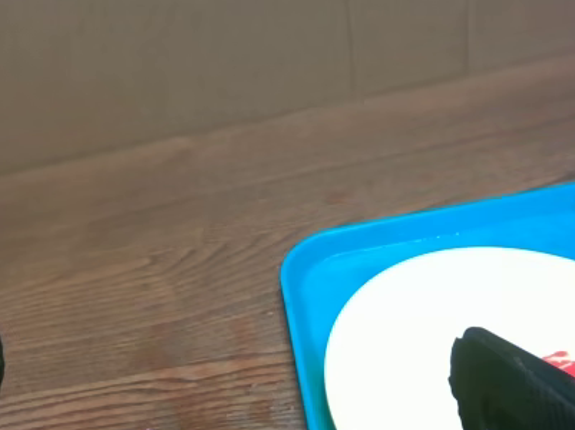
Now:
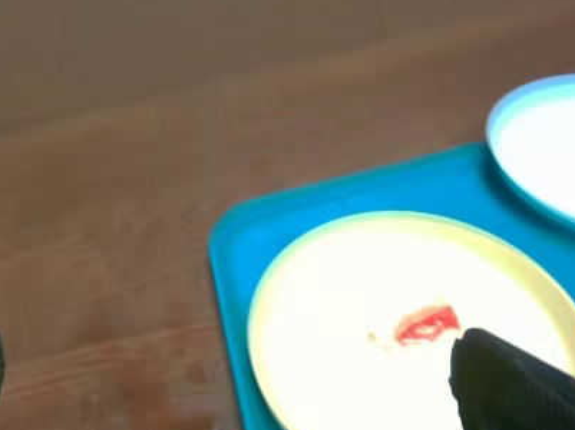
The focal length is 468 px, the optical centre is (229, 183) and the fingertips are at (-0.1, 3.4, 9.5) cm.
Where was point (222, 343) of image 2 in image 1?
[294, 381]
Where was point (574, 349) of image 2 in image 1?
out of view
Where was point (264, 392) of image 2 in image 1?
out of view
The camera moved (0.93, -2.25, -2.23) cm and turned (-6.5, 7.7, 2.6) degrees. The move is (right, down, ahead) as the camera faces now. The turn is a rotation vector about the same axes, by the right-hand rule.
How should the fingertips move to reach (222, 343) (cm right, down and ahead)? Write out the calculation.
In image 1: (294, 381)
Lens distortion: small
Corrected for the turn = (294, 381) rotated by (6.5, -7.7, -2.6) degrees = (237, 318)
Disparity in y = 318 − 343 = -25 px
Pixels from centre = 318 − 183 = 135 px
Depth = (focal length × move down − pixels from centre × move ahead) / disparity = (468 × (-2.25) − 135 × (-2.23)) / (-25) = (-1053 − (-301.05)) / (-25) = -751.95 / (-25) = 30.1 cm
Right of the camera = (x − centre x) × depth / focal length = (222 − 229) × 30.1 / 468 = -0.5 cm
Down from the camera = (y − centre y) × depth / focal length = (343 − 183) × 30.1 / 468 = 10.3 cm
Offset = (right, down, depth) − fingertips = (-0.5, 10.3, 30.1) − (-0.1, 3.4, 9.5) = (-0.4, 6.9, 20.6) cm
Between the fingers? no
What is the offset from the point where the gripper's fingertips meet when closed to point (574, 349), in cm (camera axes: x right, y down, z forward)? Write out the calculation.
In image 1: out of view, so can't triangulate
Depth ≈ 25.1 cm
Right of the camera ≈ 18.8 cm
Down from the camera ≈ 9.0 cm
Offset = (right, down, depth) − fingertips = (18.8, 9.0, 25.1) − (-0.1, 3.4, 9.5) = (18.9, 5.6, 15.6) cm
Between the fingers? no
